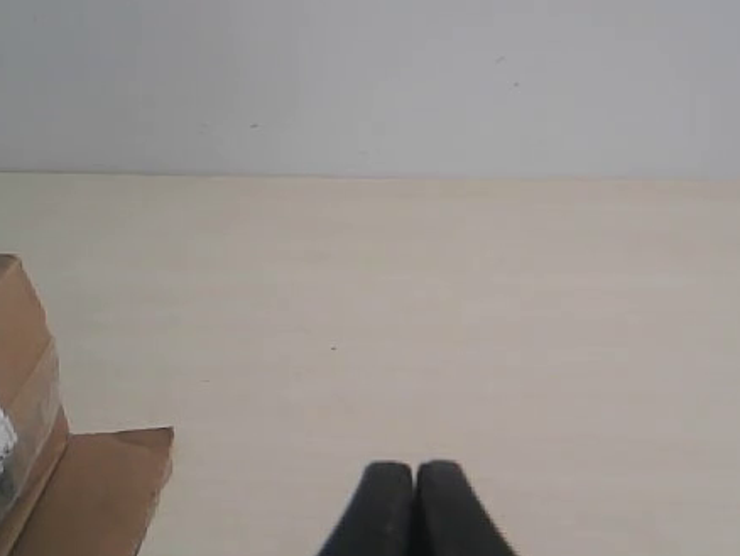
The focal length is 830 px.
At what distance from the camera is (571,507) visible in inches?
15.12

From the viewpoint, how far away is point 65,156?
706 millimetres

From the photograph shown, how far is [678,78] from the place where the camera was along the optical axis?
25.52 inches

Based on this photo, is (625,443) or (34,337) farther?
(625,443)

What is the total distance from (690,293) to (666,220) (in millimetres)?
110

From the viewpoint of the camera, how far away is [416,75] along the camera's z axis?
65.4cm

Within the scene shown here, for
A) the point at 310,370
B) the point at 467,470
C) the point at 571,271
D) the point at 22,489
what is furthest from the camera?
the point at 571,271

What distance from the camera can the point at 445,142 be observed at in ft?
2.250

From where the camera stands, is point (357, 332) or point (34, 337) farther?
point (357, 332)

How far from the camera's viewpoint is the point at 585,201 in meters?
0.671

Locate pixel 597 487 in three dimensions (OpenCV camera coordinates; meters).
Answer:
(0.109, 0.101, 0.395)

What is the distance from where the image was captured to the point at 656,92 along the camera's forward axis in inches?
25.79

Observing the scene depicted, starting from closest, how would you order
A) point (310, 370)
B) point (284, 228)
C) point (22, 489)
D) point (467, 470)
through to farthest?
1. point (22, 489)
2. point (467, 470)
3. point (310, 370)
4. point (284, 228)

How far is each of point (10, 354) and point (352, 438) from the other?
16.5 cm

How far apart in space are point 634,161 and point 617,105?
0.054 meters

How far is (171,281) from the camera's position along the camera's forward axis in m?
0.562

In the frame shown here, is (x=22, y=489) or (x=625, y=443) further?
(x=625, y=443)

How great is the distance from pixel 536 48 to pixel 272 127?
218 millimetres

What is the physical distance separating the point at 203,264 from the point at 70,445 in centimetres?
19.0

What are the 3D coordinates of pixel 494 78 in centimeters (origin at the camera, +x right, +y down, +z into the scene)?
(9.8, -15.6, 65.3)

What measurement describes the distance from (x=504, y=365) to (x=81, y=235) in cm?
32.7

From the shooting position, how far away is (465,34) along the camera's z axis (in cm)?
63.4

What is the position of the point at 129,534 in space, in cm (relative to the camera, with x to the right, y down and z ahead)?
(-10.4, 11.1, 36.6)
